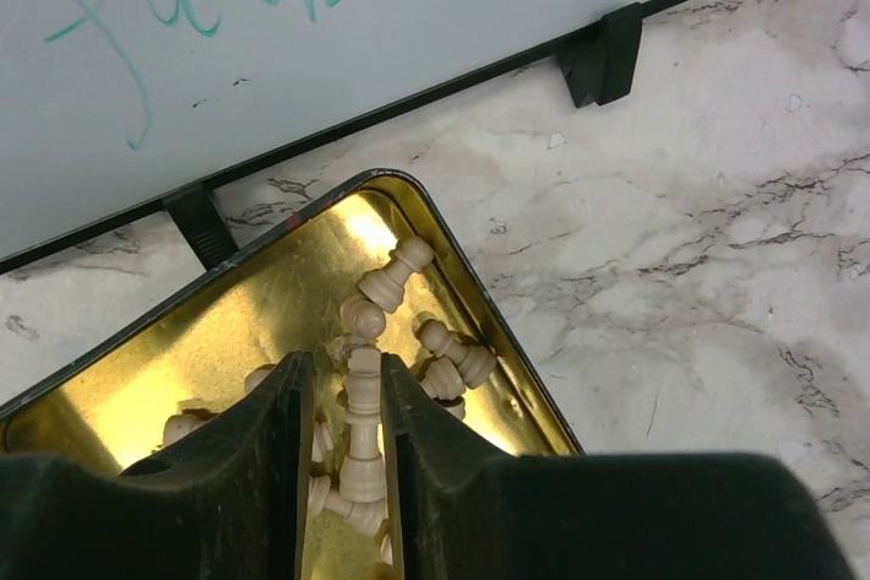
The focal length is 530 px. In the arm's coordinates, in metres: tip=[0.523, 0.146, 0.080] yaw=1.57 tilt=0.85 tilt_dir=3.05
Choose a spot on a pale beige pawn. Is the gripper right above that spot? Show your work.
Pale beige pawn: pixel (363, 318)
Spot straight below the gripper: (338, 344)
Offset right in the picture ≈ 0.008 m
Offset up in the picture ≈ 0.010 m
Picture right, in the arm's axes = (cos(yaw), sin(yaw)) = (cos(1.57), sin(1.57)) = (0.001, 1.000)
Picture up, in the arm's axes = (-sin(yaw), cos(yaw)) = (-1.000, 0.001)
Move = offset right × picture right + offset up × picture up = 0.008 × (0.001, 1.000) + 0.010 × (-1.000, 0.001) = (-0.010, 0.008) m
Goal = tip + move = (0.523, 0.146) + (-0.010, 0.008) = (0.513, 0.154) m
Distance to move = √((-0.010)² + 0.008²) = 0.013 m
Lined up (within 0.02 m)? 0.013 < 0.02, so yes
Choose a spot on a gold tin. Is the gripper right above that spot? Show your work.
Gold tin: pixel (259, 309)
Spot straight below the gripper: (338, 344)
Offset right in the picture ≈ -0.029 m
Offset up in the picture ≈ 0.013 m
Picture right, in the arm's axes = (cos(yaw), sin(yaw)) = (cos(1.57), sin(1.57)) = (0.001, 1.000)
Picture up, in the arm's axes = (-sin(yaw), cos(yaw)) = (-1.000, 0.001)
Move = offset right × picture right + offset up × picture up = -0.029 × (0.001, 1.000) + 0.013 × (-1.000, 0.001) = (-0.013, -0.029) m
Goal = tip + move = (0.523, 0.146) + (-0.013, -0.029) = (0.510, 0.117) m
Distance to move = √((-0.013)² + (-0.029)²) = 0.032 m
Lined up (within 0.02 m)? 0.032 ≥ 0.02, so no
